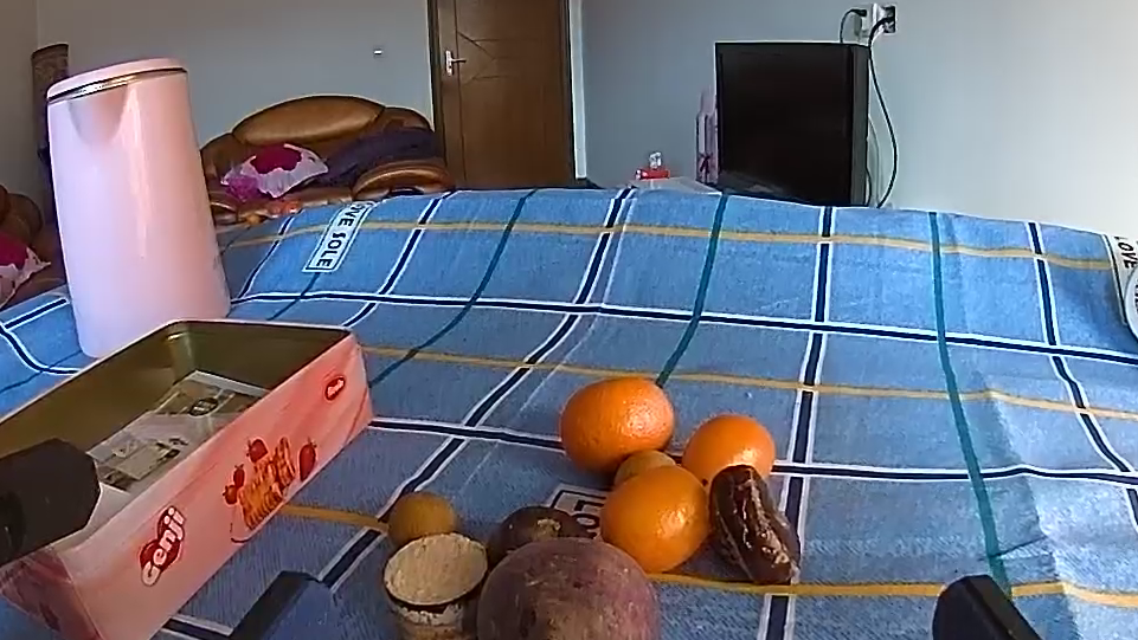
If something were placed exactly halfway between the wrinkled dark date-like fruit seen at 751,529 and the large purple-brown fruit seen at 566,615, would it appear to the right of the wrinkled dark date-like fruit seen at 751,529?
=> no
To make space for a caption beside the wrinkled dark date-like fruit seen at 751,529, away from the large purple-brown fruit seen at 566,615, should the image be padded on the left or right edge?
=> right
